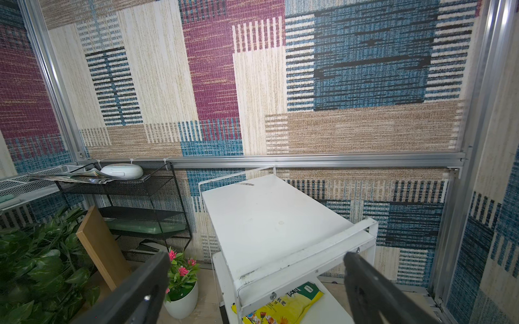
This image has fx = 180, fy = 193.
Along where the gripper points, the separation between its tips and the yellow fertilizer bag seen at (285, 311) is 4.7 inches.
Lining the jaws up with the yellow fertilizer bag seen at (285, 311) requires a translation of 2.0 inches right and 11.3 inches down.
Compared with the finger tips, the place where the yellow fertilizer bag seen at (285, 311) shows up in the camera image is lower.
